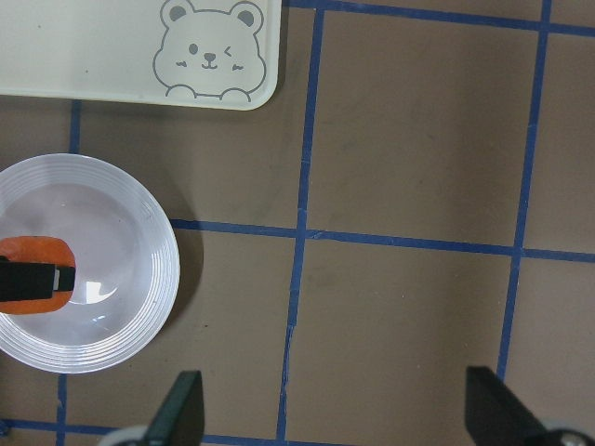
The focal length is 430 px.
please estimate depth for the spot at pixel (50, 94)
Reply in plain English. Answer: From the lens, the spot at pixel (50, 94) is about 44.2cm away.
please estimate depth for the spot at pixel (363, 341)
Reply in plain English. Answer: From the lens, the spot at pixel (363, 341) is about 47.8cm away.
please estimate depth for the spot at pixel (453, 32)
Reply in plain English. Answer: From the lens, the spot at pixel (453, 32) is about 45.0cm away.
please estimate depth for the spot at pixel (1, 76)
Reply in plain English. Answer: From the lens, the spot at pixel (1, 76) is about 44.3cm away.
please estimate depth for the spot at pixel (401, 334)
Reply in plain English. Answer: From the lens, the spot at pixel (401, 334) is about 47.8cm away.
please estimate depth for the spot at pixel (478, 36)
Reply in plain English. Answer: From the lens, the spot at pixel (478, 36) is about 45.1cm away.
